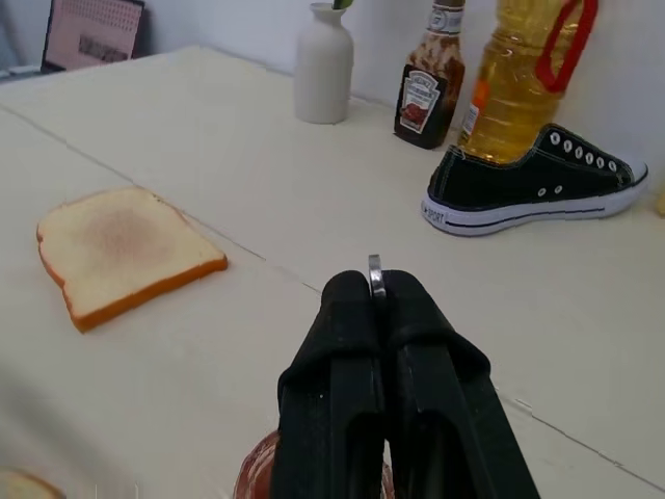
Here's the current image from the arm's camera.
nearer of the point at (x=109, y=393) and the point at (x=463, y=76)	the point at (x=109, y=393)
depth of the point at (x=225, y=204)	16.2 inches
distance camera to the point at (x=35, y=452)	8.3 inches
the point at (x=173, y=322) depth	11.3 inches
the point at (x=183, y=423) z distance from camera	9.1 inches
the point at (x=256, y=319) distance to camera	11.7 inches
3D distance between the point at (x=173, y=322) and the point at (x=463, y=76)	17.7 inches
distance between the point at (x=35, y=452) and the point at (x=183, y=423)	2.9 inches
